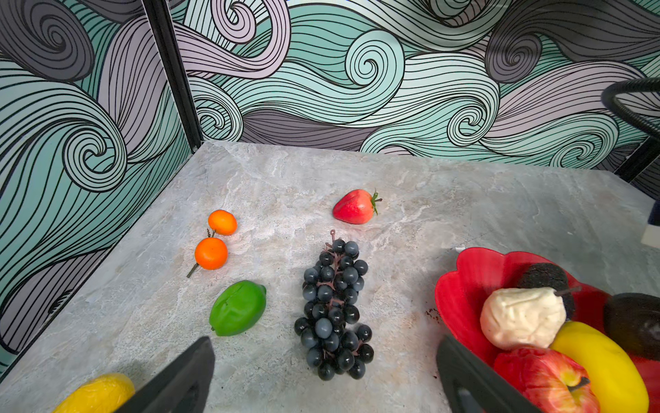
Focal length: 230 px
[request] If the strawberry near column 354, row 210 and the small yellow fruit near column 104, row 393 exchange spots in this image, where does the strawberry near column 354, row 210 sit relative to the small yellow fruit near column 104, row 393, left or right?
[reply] left
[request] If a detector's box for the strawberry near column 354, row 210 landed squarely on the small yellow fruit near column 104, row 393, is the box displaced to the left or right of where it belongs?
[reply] left
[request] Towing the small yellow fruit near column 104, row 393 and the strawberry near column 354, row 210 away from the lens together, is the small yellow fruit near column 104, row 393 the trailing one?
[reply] yes
